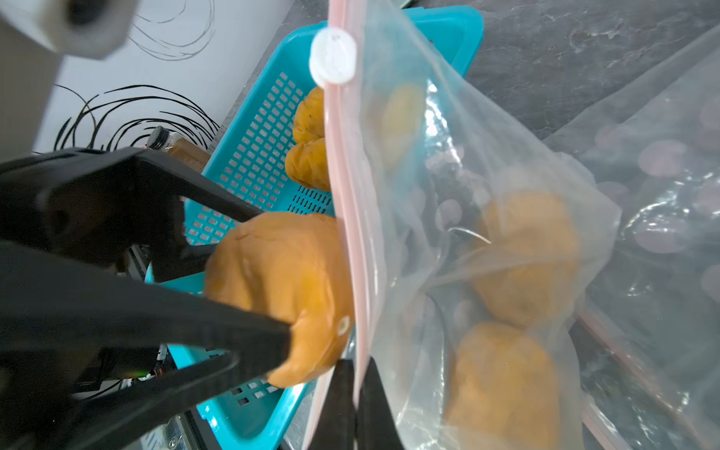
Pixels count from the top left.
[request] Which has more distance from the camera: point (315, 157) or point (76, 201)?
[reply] point (315, 157)
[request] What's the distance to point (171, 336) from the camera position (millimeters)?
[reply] 64
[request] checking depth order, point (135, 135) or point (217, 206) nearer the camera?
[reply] point (217, 206)
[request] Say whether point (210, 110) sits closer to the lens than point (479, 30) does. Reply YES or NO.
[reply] NO
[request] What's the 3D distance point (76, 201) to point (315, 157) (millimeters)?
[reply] 217
